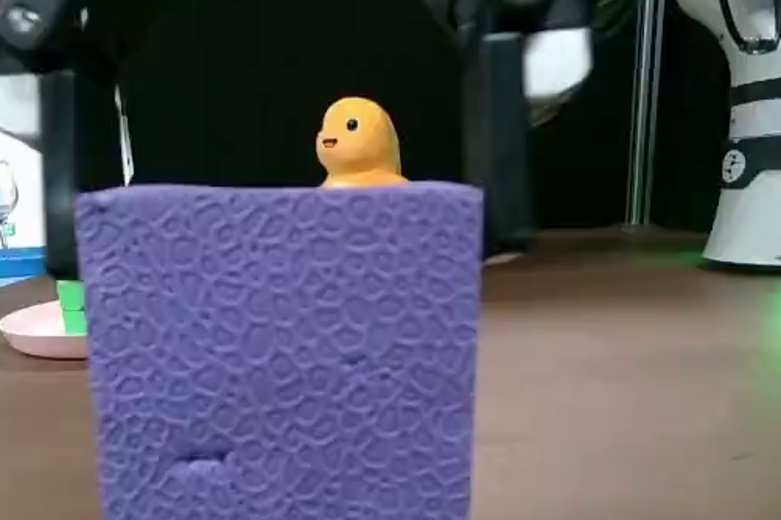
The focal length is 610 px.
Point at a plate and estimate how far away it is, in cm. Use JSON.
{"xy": [33, 332], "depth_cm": 50.2}
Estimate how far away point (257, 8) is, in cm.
122.9
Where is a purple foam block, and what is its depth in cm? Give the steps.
Position in the image: (282, 333)
Opposite edges: (92, 375), (473, 375)
Size in the image = 473 - 92 = 381 px
True size ≈ 5.7 cm
Depth = focal length · true size / size in the image = 610 · 5.7 / 381 = 9.1 cm
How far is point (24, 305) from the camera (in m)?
0.698
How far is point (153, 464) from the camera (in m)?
0.092
